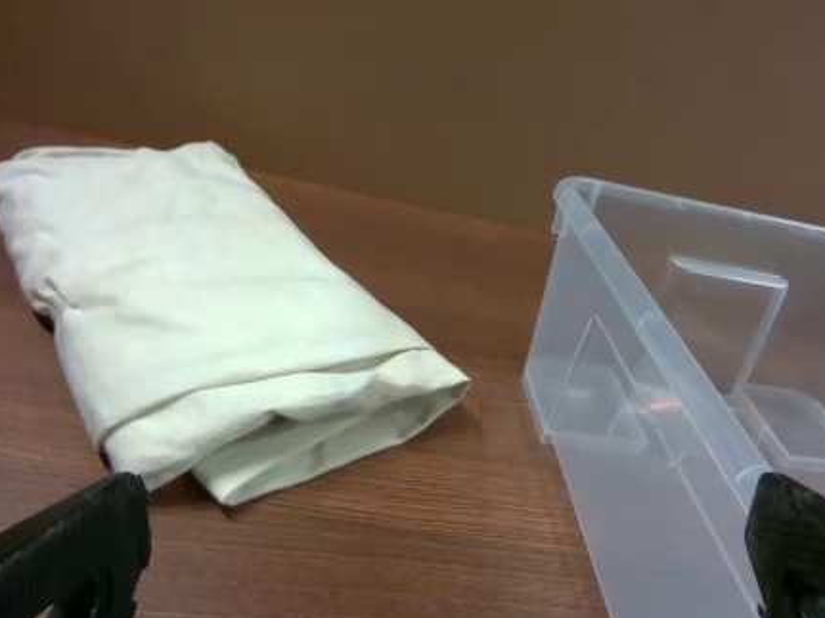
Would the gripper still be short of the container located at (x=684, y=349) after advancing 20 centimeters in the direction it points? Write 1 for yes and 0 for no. 0
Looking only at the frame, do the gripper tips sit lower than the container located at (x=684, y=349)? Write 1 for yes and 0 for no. 1
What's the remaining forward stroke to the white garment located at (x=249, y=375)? about 0.177 meters
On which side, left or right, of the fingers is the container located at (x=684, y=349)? right
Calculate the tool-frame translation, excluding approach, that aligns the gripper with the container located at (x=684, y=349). right by 0.086 meters, down by 0.050 meters
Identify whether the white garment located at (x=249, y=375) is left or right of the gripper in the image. left
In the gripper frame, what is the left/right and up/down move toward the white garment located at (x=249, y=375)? left by 0.097 meters, down by 0.098 meters
